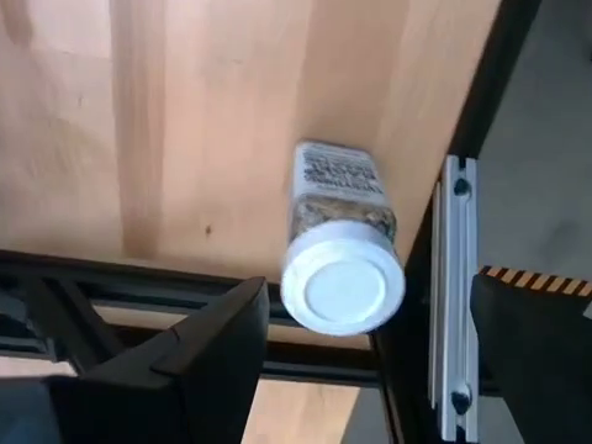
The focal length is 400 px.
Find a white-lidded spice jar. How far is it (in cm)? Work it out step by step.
Location: (343, 276)
Opposite edges: (290, 234), (393, 245)
Span in pixels = √((393 − 290)² + (245 − 234)²) = 104 px
Physical span ≈ 3.8 cm
Distance = focal length × physical span / span in pixels = 400 × 3.8 / 104 = 14.6 cm
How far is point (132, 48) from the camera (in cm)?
19.3
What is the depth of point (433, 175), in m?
0.238
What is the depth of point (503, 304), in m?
0.087
